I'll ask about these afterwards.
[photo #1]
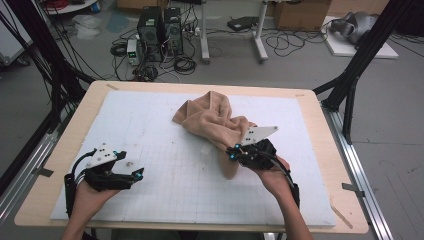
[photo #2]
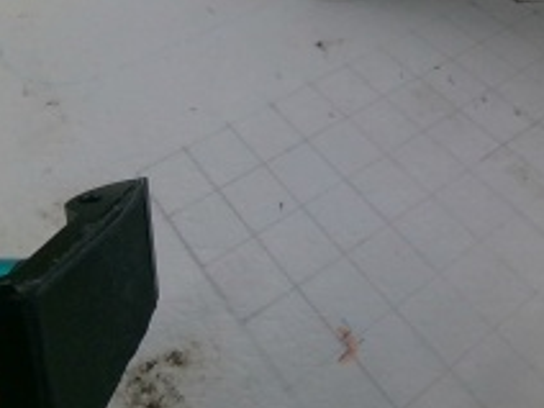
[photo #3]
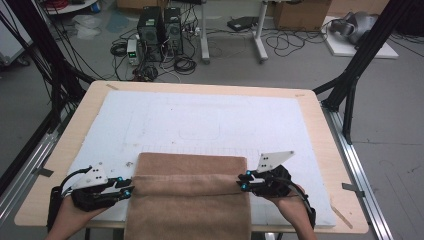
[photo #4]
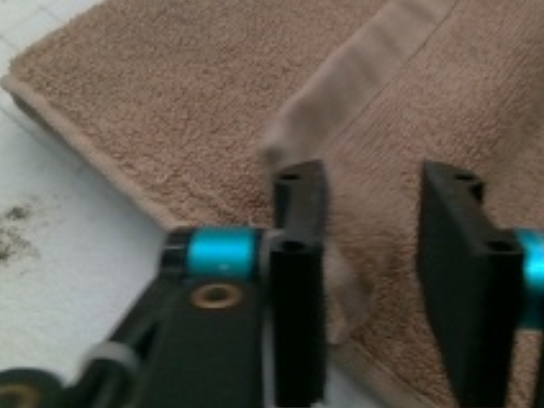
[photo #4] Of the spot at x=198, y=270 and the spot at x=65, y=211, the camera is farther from the spot at x=65, y=211.
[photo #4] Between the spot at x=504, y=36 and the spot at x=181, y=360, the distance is 17.3 cm.
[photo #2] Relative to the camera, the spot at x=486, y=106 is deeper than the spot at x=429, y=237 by 3.6 cm.
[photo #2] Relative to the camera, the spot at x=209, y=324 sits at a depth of 16.8 cm.
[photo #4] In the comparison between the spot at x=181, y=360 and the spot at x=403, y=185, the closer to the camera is the spot at x=181, y=360.
